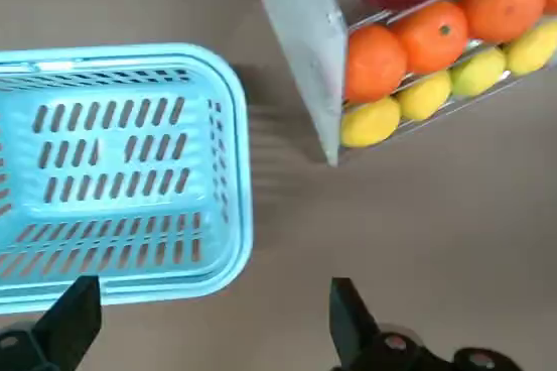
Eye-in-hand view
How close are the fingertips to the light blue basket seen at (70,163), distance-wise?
420 mm.
